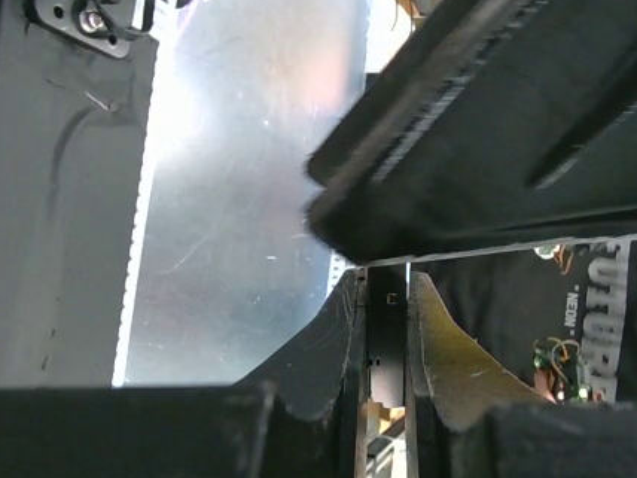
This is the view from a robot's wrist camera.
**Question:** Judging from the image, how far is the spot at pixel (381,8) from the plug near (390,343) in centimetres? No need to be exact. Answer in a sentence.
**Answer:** The vector from the spot at pixel (381,8) to the plug near (390,343) has a length of 81 centimetres.

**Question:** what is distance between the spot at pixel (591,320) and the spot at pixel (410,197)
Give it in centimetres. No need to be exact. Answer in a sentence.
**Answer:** The segment joining the spot at pixel (591,320) and the spot at pixel (410,197) has a length of 102 centimetres.

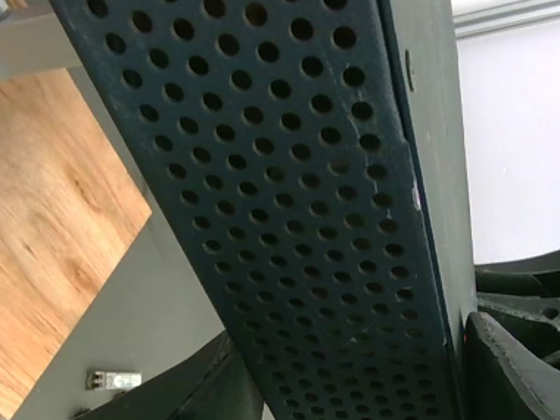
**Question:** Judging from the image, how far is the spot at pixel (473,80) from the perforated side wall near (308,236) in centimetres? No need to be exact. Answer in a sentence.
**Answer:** The vector from the spot at pixel (473,80) to the perforated side wall near (308,236) has a length of 89 centimetres.

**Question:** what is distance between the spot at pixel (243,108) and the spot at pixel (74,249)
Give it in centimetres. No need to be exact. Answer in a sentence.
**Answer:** The segment joining the spot at pixel (243,108) and the spot at pixel (74,249) has a length of 40 centimetres.

